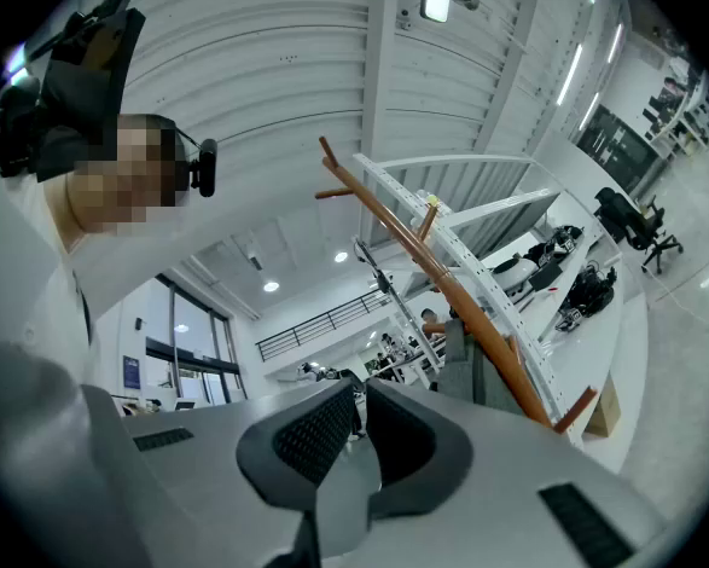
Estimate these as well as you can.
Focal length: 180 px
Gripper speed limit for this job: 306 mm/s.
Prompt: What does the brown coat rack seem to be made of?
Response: Wood, by the look of it.

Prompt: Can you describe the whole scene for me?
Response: This is a wide, fisheye view of a bright indoor workspace with a white ribbed ceiling, large windows and a railed upper level. A brown branching stand leans across the view in front of white metal shelving holding dark equipment, with a black office chair off to the right. Someone with a blurred face is close by on the left, and the dark gripper jaws are at the bottom.

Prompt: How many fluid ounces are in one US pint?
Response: 16 fluid ounces

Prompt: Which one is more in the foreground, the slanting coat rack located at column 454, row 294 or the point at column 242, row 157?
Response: the slanting coat rack located at column 454, row 294

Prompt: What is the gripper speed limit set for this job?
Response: 306 mm/s

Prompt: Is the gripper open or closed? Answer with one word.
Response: Open

